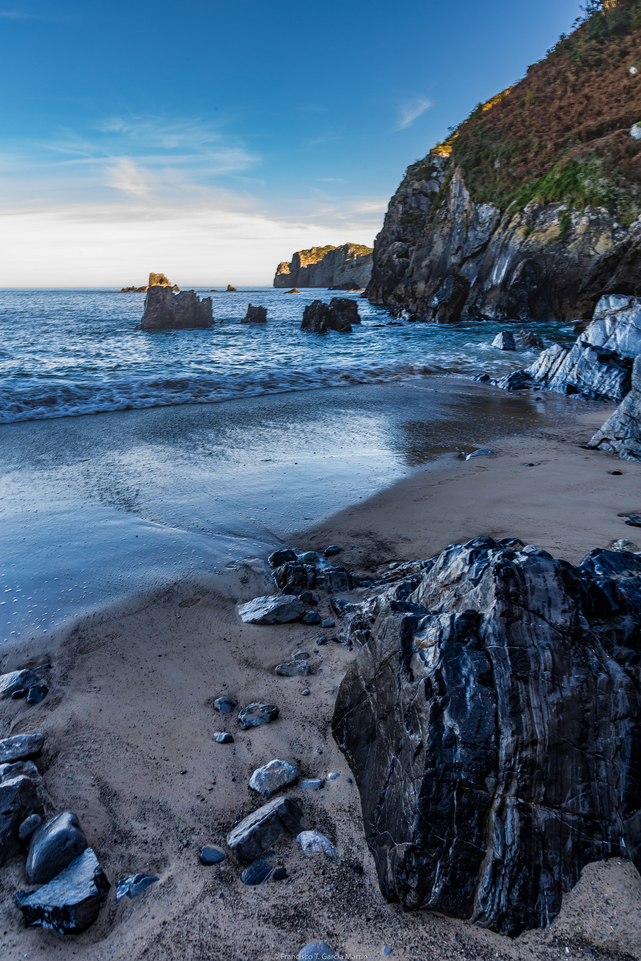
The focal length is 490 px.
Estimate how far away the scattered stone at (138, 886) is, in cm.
180.9
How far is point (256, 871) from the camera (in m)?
1.84
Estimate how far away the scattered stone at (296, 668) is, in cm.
293.2
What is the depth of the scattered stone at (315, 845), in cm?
193.8
